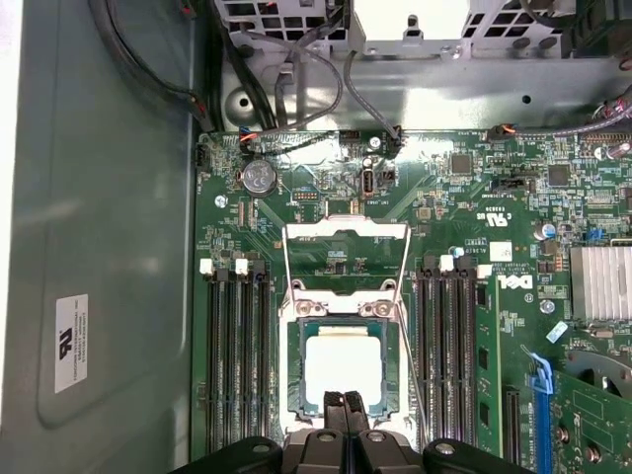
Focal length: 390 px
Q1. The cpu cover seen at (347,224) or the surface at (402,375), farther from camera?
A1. surface at (402,375)

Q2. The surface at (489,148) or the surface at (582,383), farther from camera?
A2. surface at (489,148)

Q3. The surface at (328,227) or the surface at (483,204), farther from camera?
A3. surface at (483,204)

